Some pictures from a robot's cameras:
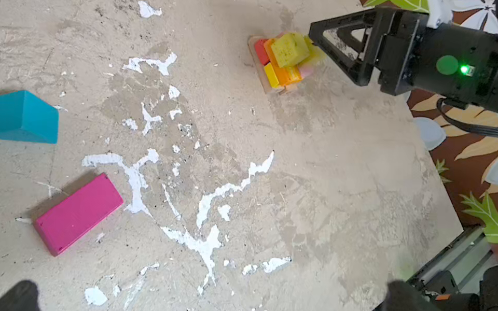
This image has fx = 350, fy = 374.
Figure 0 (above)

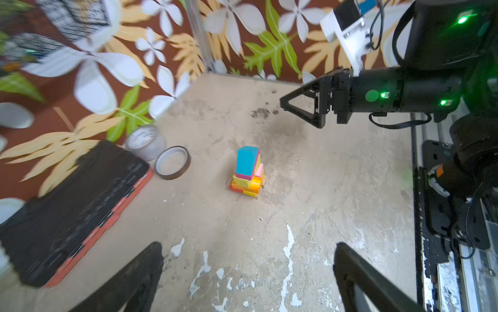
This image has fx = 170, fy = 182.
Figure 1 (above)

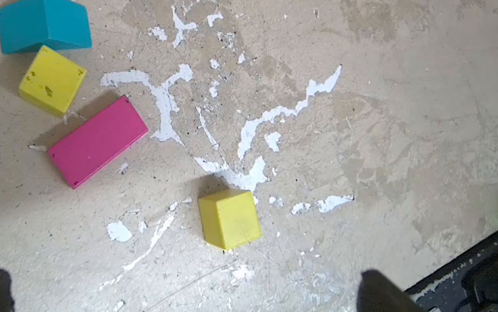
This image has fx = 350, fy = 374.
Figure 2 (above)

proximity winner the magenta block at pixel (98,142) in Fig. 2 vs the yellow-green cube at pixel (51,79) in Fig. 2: the yellow-green cube
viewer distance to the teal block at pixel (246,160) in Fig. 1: 32.4 cm
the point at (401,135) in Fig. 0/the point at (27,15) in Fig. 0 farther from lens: the point at (401,135) in Fig. 0
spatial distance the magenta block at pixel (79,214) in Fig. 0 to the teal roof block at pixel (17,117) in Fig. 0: 8.0 cm
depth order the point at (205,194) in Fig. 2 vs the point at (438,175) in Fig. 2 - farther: the point at (438,175) in Fig. 2
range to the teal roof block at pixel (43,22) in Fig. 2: 18.7 cm
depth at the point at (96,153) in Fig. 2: 21.4 cm
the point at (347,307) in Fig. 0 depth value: 44.5 cm
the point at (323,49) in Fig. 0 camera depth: 35.4 cm
